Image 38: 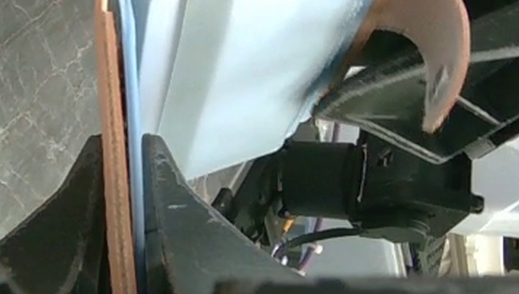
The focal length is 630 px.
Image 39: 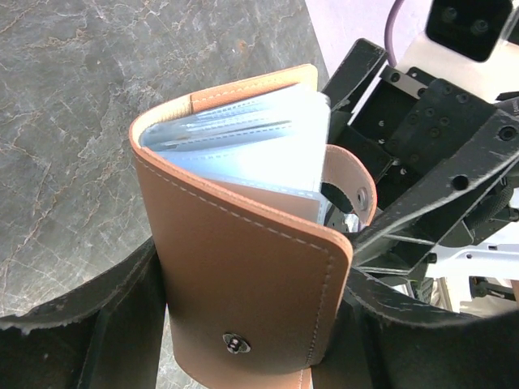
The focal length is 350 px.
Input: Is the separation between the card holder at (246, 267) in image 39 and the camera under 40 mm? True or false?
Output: False.
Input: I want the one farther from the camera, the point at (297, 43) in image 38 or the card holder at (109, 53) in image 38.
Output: The point at (297, 43) in image 38.
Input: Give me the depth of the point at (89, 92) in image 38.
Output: 326 mm.
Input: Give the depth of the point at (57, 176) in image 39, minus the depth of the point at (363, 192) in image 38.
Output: -265 mm.
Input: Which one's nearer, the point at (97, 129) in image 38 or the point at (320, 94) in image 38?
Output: The point at (320, 94) in image 38.
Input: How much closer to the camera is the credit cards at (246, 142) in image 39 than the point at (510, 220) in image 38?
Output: 365 mm.
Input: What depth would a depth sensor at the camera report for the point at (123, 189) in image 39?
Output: 265 mm.
